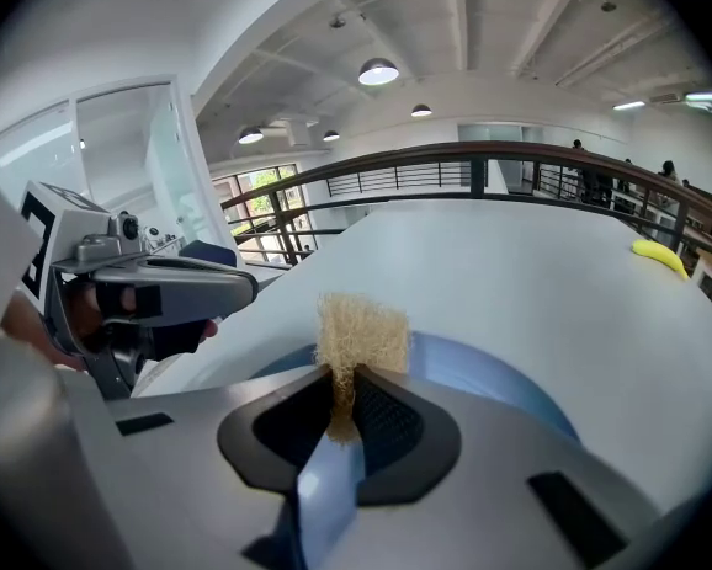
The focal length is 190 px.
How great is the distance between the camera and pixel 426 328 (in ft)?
0.652

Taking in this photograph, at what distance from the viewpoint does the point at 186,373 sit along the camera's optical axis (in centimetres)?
17.3

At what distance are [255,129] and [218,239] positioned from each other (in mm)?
3229

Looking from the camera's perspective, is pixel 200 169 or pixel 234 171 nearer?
pixel 200 169

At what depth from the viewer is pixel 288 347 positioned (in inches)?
7.96

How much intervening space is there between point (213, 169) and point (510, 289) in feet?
19.030

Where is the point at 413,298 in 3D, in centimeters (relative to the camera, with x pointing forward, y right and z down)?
(24.3, 7.6, 1.8)

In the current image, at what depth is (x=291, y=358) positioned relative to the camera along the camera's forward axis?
0.479 ft

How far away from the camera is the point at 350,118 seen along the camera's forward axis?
15.712 ft

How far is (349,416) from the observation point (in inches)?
4.23

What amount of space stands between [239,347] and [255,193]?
155.7 centimetres

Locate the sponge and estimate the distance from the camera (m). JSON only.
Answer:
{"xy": [364, 329], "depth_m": 0.112}

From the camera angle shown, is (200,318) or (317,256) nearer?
(200,318)

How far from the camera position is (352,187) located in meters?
6.875

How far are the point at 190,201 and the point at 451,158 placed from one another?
7.215 feet

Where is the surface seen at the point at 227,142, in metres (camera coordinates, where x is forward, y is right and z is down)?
(3.412, -3.292, -3.665)

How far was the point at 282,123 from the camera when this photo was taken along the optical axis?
3.602m

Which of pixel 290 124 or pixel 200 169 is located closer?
pixel 200 169

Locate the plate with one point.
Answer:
[503,379]
